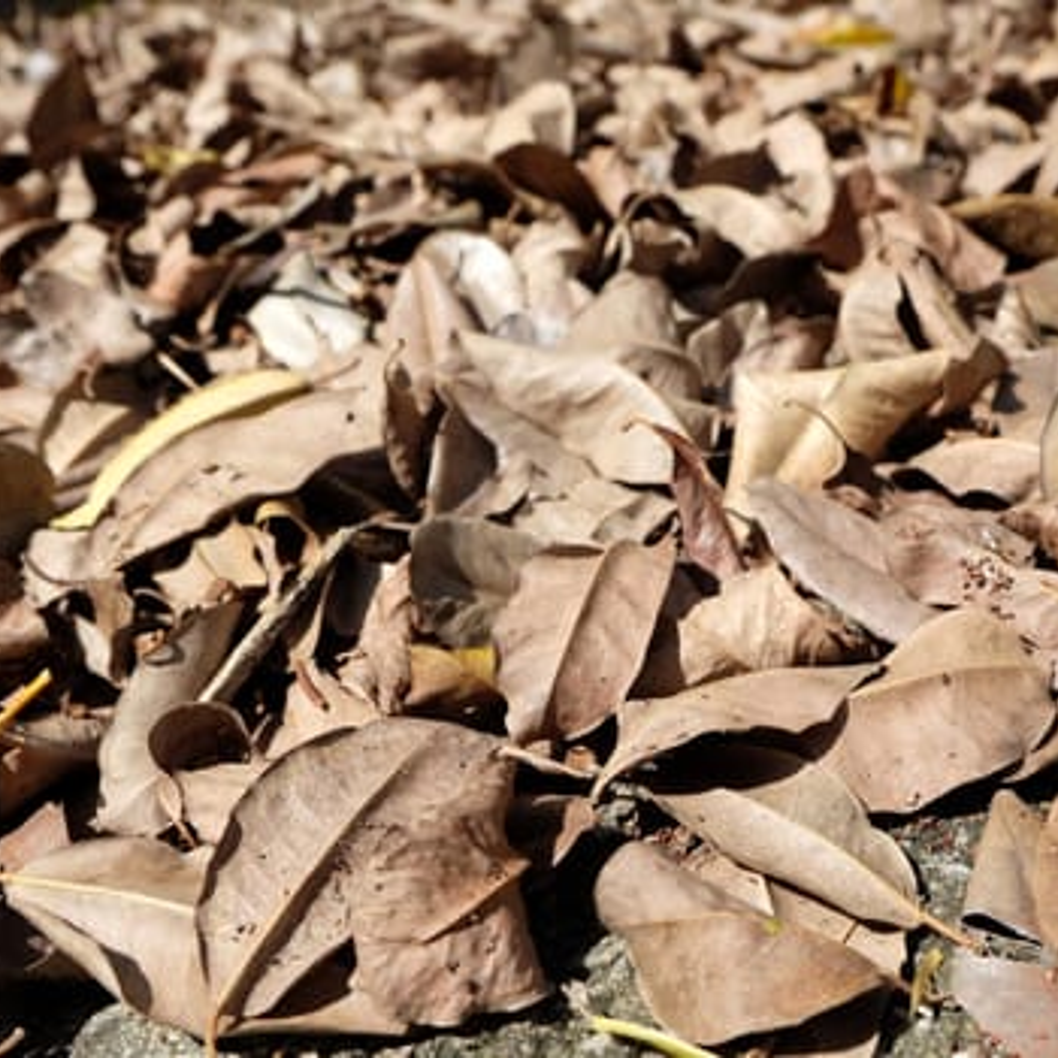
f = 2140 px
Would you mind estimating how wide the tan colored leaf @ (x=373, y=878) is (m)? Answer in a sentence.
Width-wise, the tan colored leaf @ (x=373, y=878) comes in at 0.066 m.
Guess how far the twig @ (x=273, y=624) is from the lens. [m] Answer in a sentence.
In this image, the depth of the twig @ (x=273, y=624) is roughly 0.512 m.
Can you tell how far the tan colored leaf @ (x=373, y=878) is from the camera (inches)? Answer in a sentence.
The tan colored leaf @ (x=373, y=878) has a depth from the camera of 17.5 in.
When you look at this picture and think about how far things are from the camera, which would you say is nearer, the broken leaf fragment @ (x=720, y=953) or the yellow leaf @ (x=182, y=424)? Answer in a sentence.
Of the broken leaf fragment @ (x=720, y=953) and the yellow leaf @ (x=182, y=424), the lower depth value goes to the broken leaf fragment.
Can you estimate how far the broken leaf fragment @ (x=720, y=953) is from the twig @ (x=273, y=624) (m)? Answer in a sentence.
Measured in 3D, the distance from the twig @ (x=273, y=624) to the broken leaf fragment @ (x=720, y=953) is 0.146 m.
